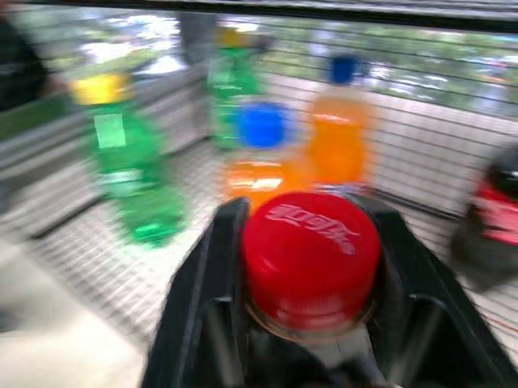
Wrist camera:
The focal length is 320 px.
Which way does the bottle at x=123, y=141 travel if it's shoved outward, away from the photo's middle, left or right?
left

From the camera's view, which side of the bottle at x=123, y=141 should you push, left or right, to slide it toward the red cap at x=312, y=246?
left

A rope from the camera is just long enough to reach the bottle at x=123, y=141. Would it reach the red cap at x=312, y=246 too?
yes

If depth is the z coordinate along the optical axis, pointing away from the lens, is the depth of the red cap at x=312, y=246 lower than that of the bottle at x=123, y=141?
yes

